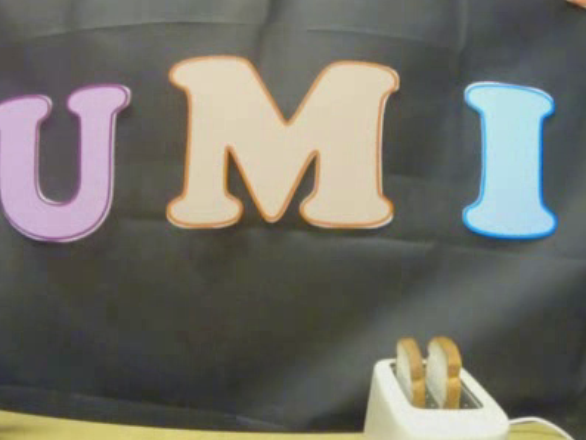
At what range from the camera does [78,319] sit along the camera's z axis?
2.410 ft

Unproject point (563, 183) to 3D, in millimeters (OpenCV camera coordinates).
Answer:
(469, -93, 739)

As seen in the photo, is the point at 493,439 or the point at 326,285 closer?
the point at 493,439

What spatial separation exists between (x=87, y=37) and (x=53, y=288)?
1.650 feet

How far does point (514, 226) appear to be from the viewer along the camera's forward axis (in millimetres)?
739

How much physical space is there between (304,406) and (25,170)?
671 mm

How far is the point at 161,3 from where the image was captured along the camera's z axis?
2.412 feet

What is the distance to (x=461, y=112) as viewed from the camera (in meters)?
0.75

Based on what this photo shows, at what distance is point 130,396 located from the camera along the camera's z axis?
0.74 metres

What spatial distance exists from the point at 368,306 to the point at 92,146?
1.785ft

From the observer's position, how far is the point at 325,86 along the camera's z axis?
0.74m

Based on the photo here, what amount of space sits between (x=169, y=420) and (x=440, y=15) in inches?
37.30

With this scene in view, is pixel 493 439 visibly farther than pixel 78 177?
No

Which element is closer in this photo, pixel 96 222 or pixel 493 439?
pixel 493 439

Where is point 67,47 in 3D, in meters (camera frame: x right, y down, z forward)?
(-0.395, -0.367, 0.728)

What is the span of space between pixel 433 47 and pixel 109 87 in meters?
0.54

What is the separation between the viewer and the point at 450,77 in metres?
0.75

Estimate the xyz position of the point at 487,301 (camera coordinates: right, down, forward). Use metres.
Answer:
(0.325, 0.145, 0.731)

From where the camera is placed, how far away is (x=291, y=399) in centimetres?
74.1

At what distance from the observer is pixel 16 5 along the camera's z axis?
2.370 ft

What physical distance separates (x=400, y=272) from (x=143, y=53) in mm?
595
